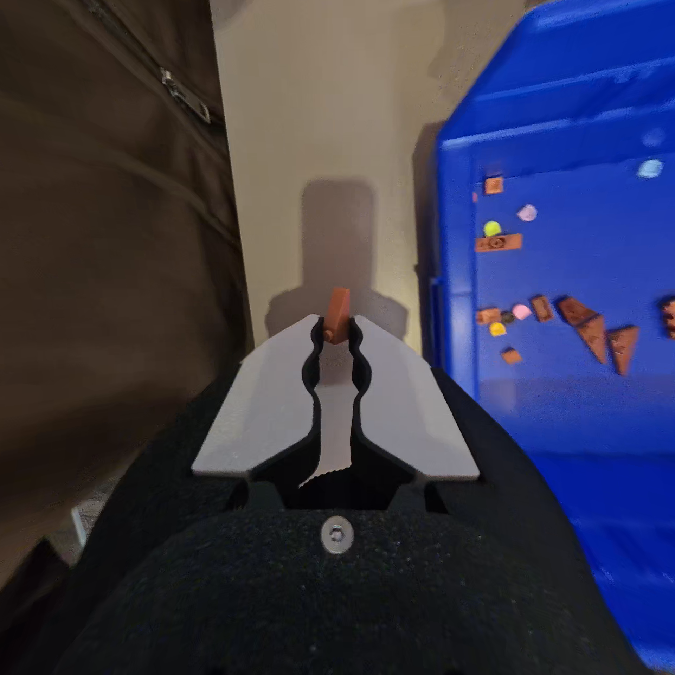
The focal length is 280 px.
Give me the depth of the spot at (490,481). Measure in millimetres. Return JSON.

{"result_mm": 63}

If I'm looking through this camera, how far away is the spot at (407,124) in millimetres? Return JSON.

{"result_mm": 173}

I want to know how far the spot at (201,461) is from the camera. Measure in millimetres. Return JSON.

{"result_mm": 65}

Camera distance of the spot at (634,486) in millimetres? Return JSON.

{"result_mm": 170}

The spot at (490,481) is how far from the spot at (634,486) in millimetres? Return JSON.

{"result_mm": 188}

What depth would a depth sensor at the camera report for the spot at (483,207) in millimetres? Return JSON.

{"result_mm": 174}

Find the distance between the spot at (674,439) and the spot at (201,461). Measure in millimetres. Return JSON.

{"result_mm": 278}

